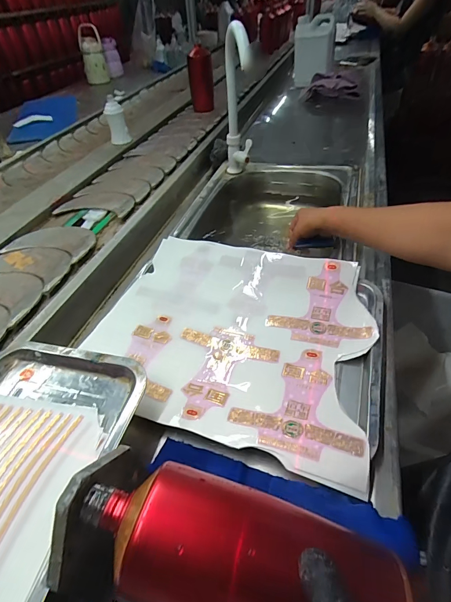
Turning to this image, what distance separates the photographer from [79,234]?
2.238 feet

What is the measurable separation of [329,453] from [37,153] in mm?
1150

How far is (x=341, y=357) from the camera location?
0.425 metres

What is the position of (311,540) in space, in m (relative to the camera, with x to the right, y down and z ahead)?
(0.056, 0.156, 0.221)

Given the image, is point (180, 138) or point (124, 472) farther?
point (180, 138)

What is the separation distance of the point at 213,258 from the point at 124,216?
0.837ft

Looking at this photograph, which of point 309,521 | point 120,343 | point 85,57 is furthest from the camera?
point 85,57

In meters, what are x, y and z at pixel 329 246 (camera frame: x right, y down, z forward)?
(0.188, -0.099, 0.612)

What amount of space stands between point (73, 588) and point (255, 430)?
0.646 feet

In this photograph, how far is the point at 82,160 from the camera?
0.966m

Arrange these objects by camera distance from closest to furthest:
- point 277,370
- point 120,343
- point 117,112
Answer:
point 277,370, point 120,343, point 117,112

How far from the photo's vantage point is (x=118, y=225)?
0.694m

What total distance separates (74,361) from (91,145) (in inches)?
36.97

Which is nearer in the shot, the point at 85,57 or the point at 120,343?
the point at 120,343

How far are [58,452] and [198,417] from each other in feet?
0.458

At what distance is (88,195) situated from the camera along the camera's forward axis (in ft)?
2.655

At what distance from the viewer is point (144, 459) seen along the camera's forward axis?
1.186 feet

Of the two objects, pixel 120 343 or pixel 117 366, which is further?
pixel 120 343

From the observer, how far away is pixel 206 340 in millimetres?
468

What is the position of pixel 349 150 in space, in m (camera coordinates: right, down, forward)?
(0.364, -0.440, 0.993)

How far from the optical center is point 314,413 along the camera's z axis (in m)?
0.375

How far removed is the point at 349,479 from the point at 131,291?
40.1cm

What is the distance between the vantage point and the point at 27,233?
2.292 ft
